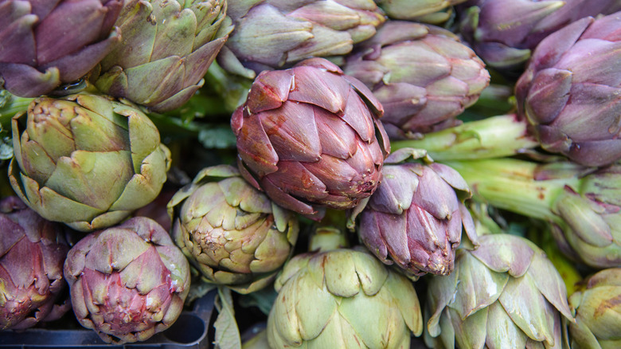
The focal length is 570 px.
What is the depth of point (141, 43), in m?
0.30
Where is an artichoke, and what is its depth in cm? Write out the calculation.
Location: (87, 160)
Edge pixels: (15, 150), (166, 170)
Span in pixels = √((166 − 15)² + (170 − 150)²) = 152 px
True span ≈ 7.9 cm
Distance from the camera = focal length × true span ÷ span in pixels = 570 × 7.9 ÷ 152 = 29.6 cm
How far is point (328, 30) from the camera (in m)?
0.33
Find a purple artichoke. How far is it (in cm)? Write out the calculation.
Location: (310, 138)
Edge pixels: (250, 90), (374, 187)
Span in pixels = √((374 − 250)² + (187 − 90)²) = 157 px
True span ≈ 8.2 cm
Distance from the camera = focal length × true span ÷ span in pixels = 570 × 8.2 ÷ 157 = 29.8 cm
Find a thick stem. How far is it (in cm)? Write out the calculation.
Location: (474, 139)
Edge pixels: (392, 149), (533, 138)
Span in pixels = √((533 − 392)² + (149 − 138)²) = 141 px
True span ≈ 9.3 cm
Distance from the camera = focal length × true span ÷ span in pixels = 570 × 9.3 ÷ 141 = 37.6 cm
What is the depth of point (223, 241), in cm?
31.4
